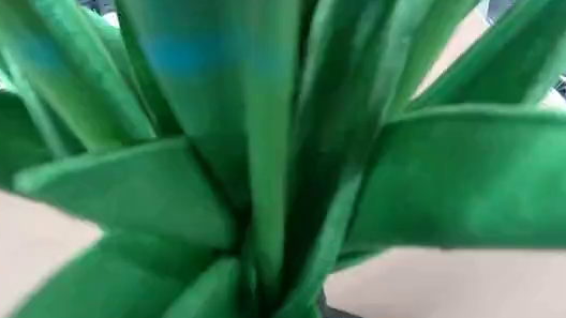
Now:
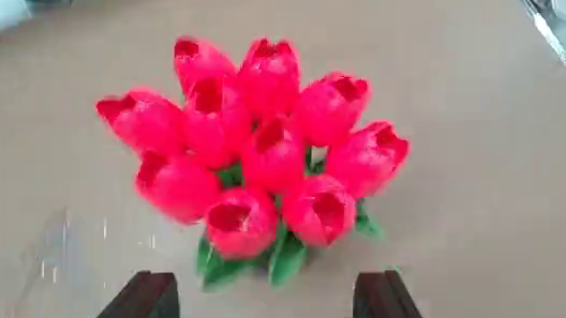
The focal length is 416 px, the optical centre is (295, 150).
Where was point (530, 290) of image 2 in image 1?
out of view
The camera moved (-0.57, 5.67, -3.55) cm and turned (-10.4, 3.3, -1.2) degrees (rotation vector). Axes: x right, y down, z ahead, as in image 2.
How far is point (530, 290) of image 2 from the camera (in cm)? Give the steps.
In image 1: out of view, so can't triangulate
Depth ≈ 52.8 cm
